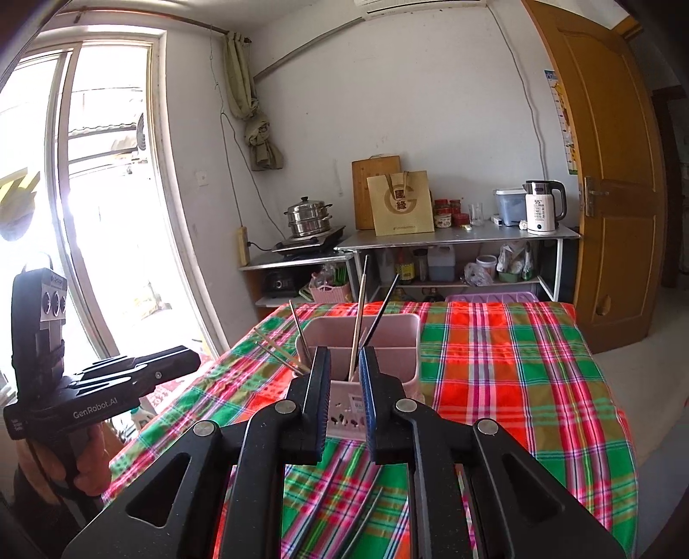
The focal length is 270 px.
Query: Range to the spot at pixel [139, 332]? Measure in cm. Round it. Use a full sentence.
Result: Seen from the camera, the spot at pixel [139, 332] lies at a depth of 270 centimeters.
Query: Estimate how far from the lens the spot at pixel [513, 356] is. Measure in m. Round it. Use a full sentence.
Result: The spot at pixel [513, 356] lies at roughly 0.38 meters from the camera.
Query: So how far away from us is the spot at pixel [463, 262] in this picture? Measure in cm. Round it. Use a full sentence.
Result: From the viewpoint of this photo, the spot at pixel [463, 262] is 146 centimeters away.
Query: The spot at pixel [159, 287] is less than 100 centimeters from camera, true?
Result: no
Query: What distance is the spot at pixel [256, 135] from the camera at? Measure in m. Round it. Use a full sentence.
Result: The distance from the camera to the spot at pixel [256, 135] is 1.51 meters.
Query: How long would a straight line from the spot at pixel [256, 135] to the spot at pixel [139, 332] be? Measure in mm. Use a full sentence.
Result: The estimated distance from the spot at pixel [139, 332] to the spot at pixel [256, 135] is 2896 millimeters.
